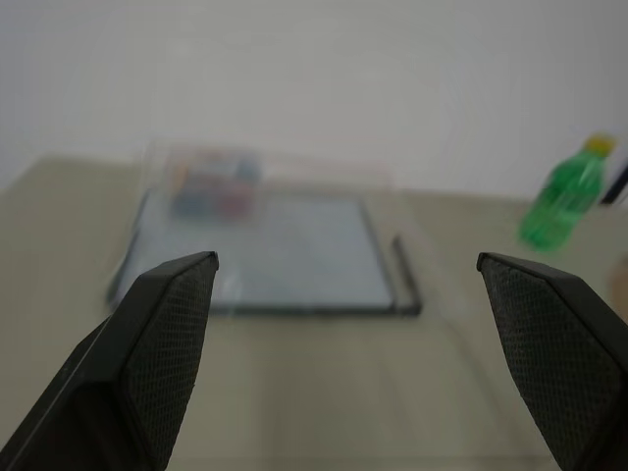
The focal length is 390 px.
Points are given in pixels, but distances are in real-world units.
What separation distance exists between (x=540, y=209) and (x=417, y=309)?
24.6 cm

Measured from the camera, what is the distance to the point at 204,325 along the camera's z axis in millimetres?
93

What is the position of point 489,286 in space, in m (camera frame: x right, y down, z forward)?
(0.045, 0.012, 0.100)

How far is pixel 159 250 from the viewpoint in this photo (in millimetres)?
399

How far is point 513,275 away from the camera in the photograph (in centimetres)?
8.7

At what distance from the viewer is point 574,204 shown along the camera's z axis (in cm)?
47.7

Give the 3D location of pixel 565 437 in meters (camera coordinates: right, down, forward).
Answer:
(0.045, 0.036, 0.069)

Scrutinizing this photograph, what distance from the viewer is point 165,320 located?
71 mm

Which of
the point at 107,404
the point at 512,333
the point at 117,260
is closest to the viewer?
the point at 107,404

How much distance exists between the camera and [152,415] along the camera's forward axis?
2.57 inches

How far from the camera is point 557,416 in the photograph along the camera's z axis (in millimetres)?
71

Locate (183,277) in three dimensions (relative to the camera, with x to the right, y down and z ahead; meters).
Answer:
(-0.027, 0.008, 0.081)

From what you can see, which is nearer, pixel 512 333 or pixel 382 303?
pixel 512 333

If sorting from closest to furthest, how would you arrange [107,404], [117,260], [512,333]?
[107,404], [512,333], [117,260]

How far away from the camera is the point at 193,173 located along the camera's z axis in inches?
19.48

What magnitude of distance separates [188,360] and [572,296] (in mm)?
76

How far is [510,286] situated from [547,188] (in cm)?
48.4

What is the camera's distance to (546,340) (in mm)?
75

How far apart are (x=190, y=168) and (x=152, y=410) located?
1.541ft

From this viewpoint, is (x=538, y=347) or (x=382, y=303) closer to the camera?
(x=538, y=347)

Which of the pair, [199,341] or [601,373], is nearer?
[601,373]

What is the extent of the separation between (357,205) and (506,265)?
0.447m
